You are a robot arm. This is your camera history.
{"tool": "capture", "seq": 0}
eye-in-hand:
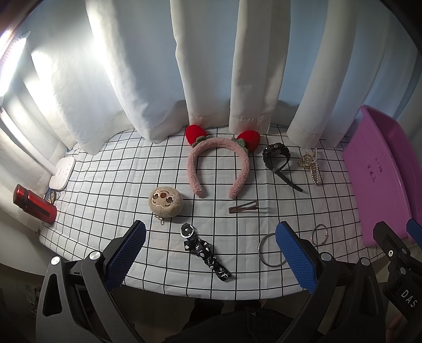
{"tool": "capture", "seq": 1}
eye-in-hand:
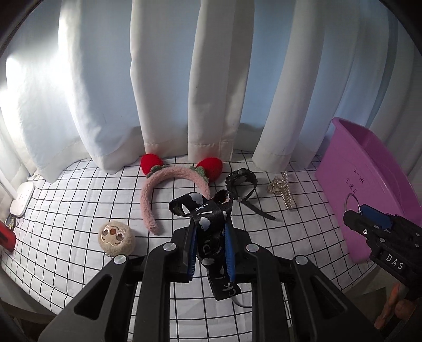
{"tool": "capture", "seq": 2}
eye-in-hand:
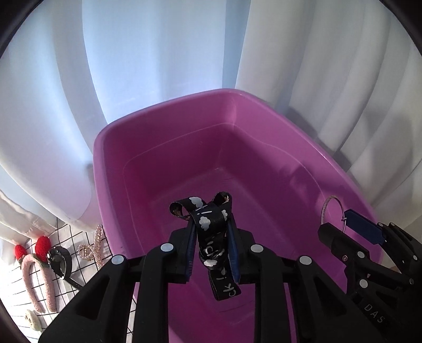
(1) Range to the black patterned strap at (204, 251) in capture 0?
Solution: 0.285 metres
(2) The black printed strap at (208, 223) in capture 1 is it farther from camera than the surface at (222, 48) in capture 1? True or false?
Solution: False
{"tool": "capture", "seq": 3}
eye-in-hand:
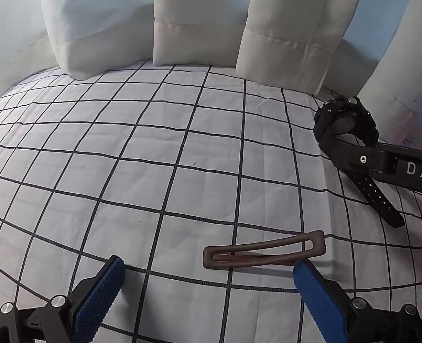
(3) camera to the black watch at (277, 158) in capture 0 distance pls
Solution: 0.395 metres
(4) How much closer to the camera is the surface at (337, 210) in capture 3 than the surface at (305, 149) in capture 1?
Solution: 0.254 metres
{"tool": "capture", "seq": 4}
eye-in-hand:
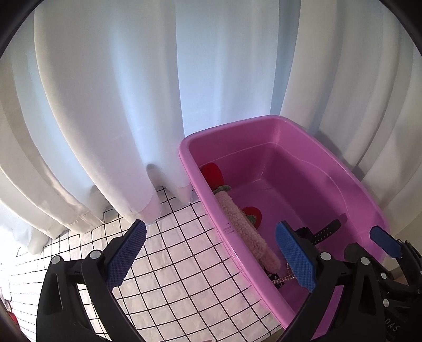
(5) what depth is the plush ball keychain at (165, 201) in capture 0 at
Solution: 0.316 metres
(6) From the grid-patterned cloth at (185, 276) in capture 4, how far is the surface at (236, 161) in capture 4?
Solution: 0.268 metres
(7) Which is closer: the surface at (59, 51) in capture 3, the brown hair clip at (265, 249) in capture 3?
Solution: The brown hair clip at (265, 249) in capture 3
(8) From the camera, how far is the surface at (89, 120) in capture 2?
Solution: 0.150 metres
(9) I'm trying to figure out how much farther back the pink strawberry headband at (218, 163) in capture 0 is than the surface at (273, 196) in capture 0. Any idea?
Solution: 0.053 metres
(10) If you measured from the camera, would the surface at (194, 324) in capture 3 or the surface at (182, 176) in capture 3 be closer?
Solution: The surface at (194, 324) in capture 3
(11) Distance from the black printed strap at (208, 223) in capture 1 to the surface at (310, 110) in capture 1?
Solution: 0.393 metres
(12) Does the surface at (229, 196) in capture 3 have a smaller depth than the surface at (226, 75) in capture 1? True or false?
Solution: True
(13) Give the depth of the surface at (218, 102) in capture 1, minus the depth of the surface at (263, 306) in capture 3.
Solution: 0.186 metres
